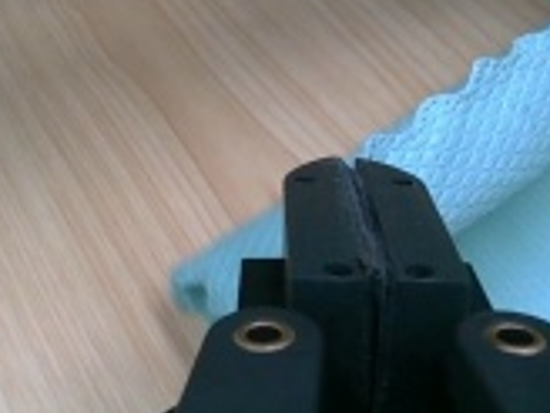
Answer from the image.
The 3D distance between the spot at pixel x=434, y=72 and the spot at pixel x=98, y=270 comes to 4.3in.
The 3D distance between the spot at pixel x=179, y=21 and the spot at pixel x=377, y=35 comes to 2.3in.
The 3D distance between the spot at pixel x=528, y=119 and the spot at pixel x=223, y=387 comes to 4.9in.
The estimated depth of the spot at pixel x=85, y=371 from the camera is 5.8in.
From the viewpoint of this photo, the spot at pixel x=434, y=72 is 8.1in away.
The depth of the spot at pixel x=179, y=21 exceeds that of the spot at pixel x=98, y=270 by 2.1in.
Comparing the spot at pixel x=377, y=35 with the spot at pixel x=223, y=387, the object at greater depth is the spot at pixel x=377, y=35.
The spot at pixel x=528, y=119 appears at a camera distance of 6.5in.
